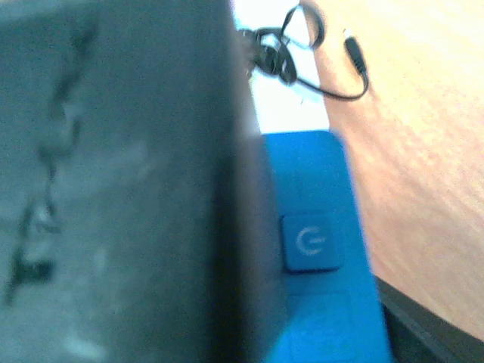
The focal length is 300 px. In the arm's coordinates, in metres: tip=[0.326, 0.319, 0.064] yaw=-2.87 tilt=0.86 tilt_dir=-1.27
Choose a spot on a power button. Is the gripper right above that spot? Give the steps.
Power button: at (311, 249)
Where the gripper would land: (245, 292)
Error right in the image ~ 0.016 m
Error up in the image ~ 0.004 m
Image right, in the arm's axes = (cos(yaw), sin(yaw)) = (cos(-2.87), sin(-2.87)) = (-0.963, -0.268)
Image up, in the arm's axes = (-sin(yaw), cos(yaw)) = (0.268, -0.963)
Move = error right * image right + error up * image up = 0.016 * (-0.963, -0.268) + 0.004 * (0.268, -0.963) = (-0.014, -0.008) m
Goal = tip + move = (0.326, 0.319) + (-0.014, -0.008) = (0.312, 0.311) m
Length of the move = sqrt((-0.014)**2 + (-0.008)**2) = 0.016 m
Lined up (within 0.02 m)? 0.016 < 0.02, so yes
